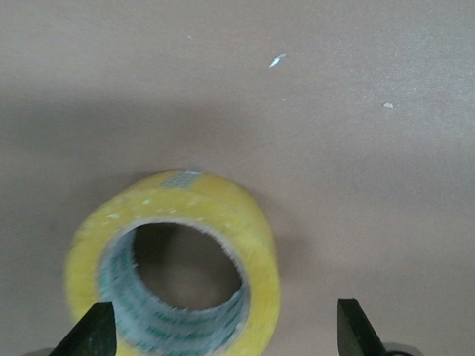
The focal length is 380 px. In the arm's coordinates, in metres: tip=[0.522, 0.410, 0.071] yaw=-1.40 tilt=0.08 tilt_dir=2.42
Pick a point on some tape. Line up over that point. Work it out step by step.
Tape: at (173, 348)
Where the gripper would land: (238, 257)
Offset right in the image ≈ -0.033 m
Offset up in the image ≈ -0.039 m
Image right, in the arm's axes = (cos(yaw), sin(yaw)) = (cos(-1.40), sin(-1.40)) = (0.170, -0.985)
Image up, in the arm's axes = (-sin(yaw), cos(yaw)) = (0.985, 0.170)
Move = offset right × image right + offset up × image up = -0.033 × (0.170, -0.985) + (-0.039) × (0.985, 0.170) = (-0.044, 0.026) m
Target = tip + move = (0.522, 0.410) + (-0.044, 0.026) = (0.478, 0.436) m
Distance to move = √((-0.044)² + 0.026²) = 0.051 m
Lined up before the move (within 0.02 m)? 0.051 ≥ 0.02, so no
